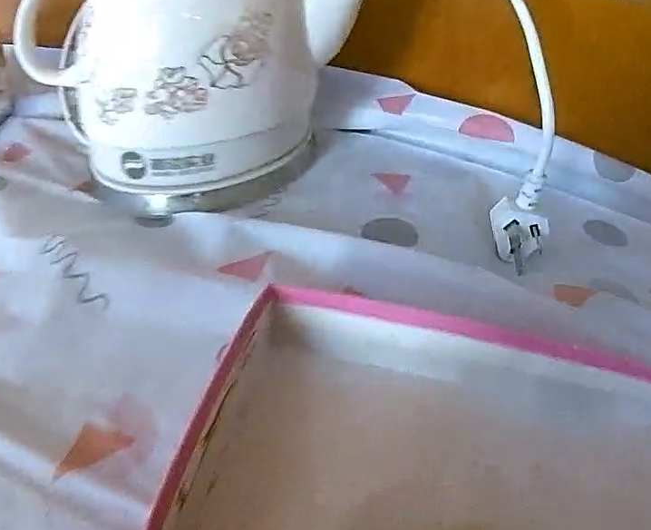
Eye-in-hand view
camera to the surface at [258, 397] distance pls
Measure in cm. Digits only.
20.6

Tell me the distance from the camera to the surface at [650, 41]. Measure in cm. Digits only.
31.4

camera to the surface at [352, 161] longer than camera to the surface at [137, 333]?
Yep.

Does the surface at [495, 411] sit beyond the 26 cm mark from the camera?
Nope.

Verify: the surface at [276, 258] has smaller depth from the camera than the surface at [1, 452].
Nope.

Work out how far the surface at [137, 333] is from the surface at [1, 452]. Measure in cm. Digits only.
7.8

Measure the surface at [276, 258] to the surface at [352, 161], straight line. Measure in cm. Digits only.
12.4

